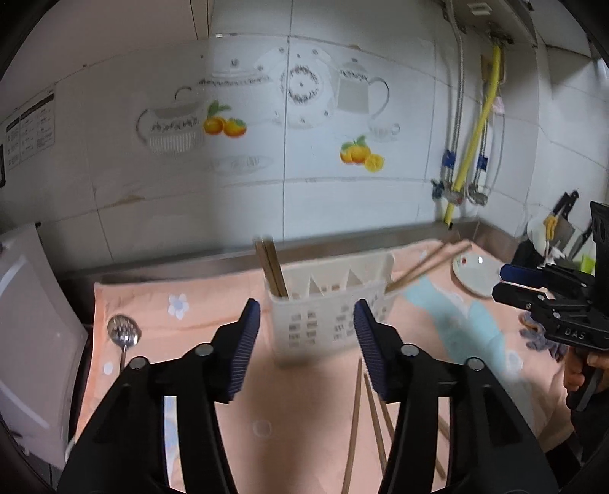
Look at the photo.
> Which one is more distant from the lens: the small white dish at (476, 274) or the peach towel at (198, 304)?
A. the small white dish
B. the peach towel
A
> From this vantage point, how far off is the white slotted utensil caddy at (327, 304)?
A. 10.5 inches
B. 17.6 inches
A
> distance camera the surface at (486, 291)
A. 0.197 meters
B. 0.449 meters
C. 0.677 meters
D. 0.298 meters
B
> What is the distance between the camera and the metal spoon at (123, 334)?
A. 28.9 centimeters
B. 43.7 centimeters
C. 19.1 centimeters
A
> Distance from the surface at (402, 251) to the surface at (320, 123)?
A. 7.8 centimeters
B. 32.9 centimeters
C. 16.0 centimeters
B
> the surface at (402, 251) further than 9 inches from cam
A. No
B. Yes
B
